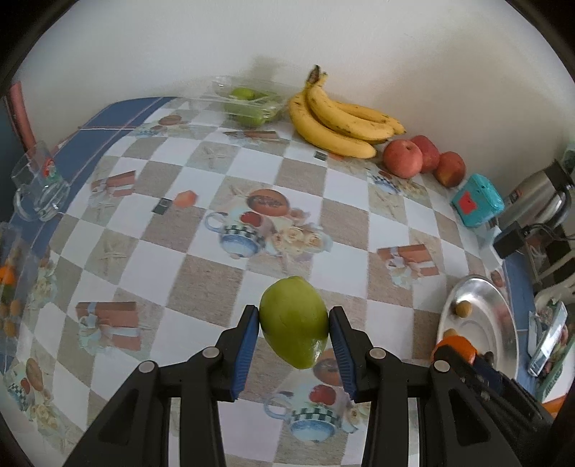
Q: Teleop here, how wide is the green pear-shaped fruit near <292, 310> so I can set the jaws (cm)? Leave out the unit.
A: 3.7
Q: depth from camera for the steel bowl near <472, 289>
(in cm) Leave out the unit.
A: 23.9
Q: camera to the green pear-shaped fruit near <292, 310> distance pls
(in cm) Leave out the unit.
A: 10.9
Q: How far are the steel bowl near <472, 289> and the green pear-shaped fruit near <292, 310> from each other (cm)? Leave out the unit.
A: 29.4
